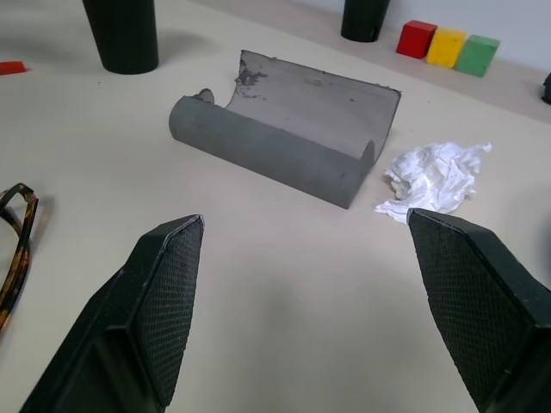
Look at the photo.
the spot at pixel (126, 288) z-depth (inches): 2.5
camera depth of the spot at pixel (415, 44) (inches): 19.0
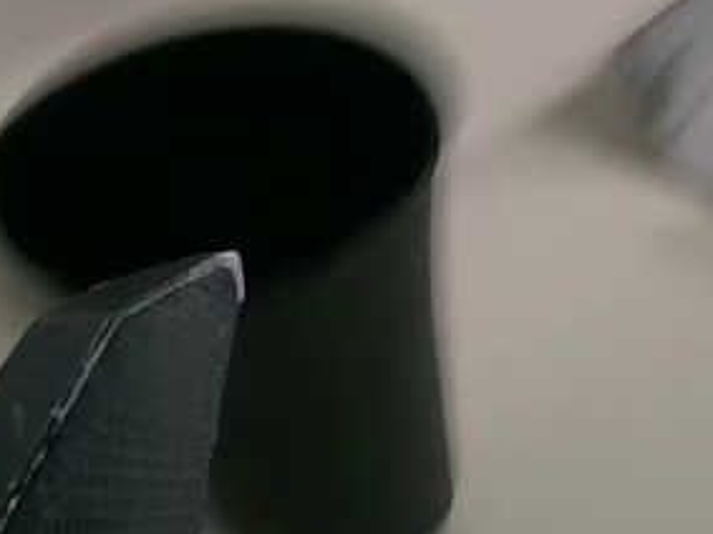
the spot at pixel (152, 457) z-depth (inches): 3.3
camera depth of the spot at pixel (555, 139) (inches): 13.0
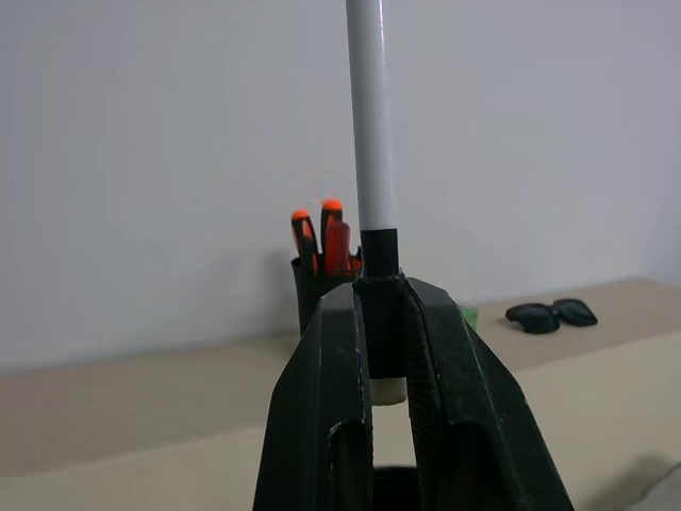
the spot at pixel (611, 281) z-depth (inches): 31.0
camera depth of the spot at pixel (540, 319) (inches): 22.2
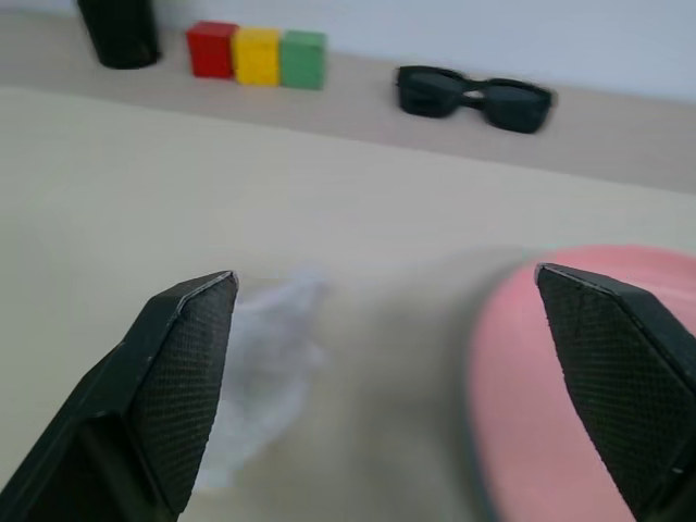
the spot at pixel (412, 282) z-depth (inches): 8.6
camera depth of the spot at pixel (158, 333) (inches): 2.6
